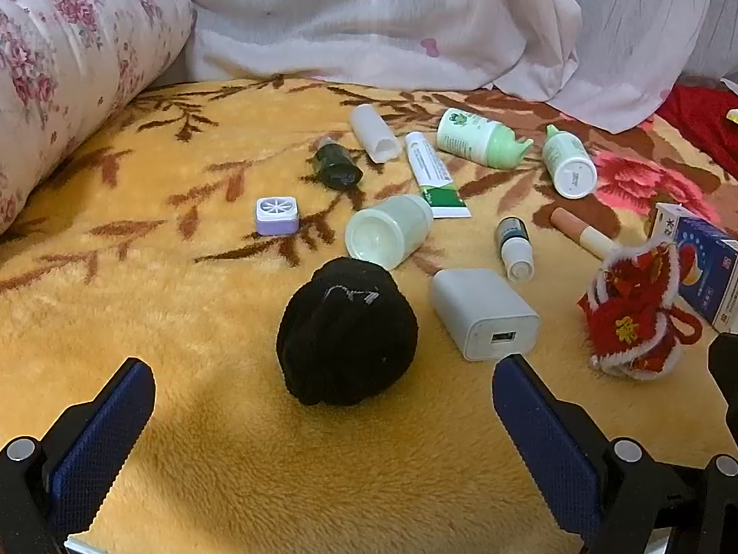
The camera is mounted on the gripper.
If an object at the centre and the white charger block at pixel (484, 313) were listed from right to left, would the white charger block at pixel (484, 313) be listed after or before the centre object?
before

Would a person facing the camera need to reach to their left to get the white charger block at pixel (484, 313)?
yes

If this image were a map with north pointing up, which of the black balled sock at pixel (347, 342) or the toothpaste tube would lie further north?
the toothpaste tube

